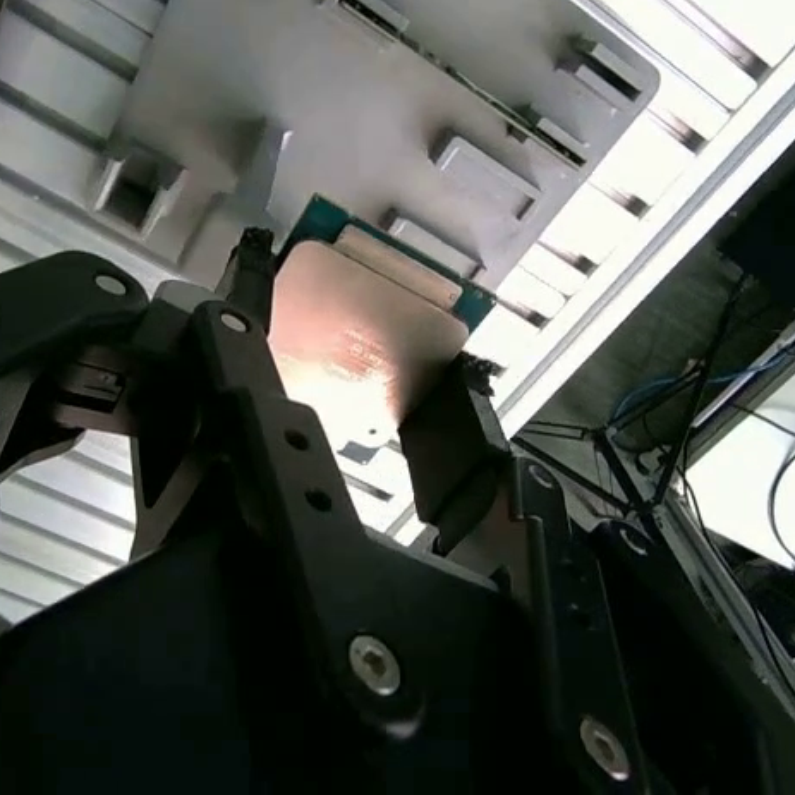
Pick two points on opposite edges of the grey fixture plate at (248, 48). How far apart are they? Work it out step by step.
Real span ≈ 24.0 cm
Edge pixels: (131, 90), (616, 140)
Span in the image = √((616 − 131)² + (140 − 90)²) = 488 px
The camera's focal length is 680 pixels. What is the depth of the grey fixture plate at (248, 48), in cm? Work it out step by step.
Depth = focal length × real span ÷ span in the image = 680 × 24.0 ÷ 488 = 33.4 cm
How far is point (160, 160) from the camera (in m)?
0.34
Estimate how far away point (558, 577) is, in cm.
8.8
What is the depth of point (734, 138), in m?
0.34
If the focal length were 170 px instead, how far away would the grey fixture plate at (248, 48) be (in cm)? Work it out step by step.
Depth = focal length × real span ÷ span in the image = 170 × 24.0 ÷ 488 = 8.4 cm
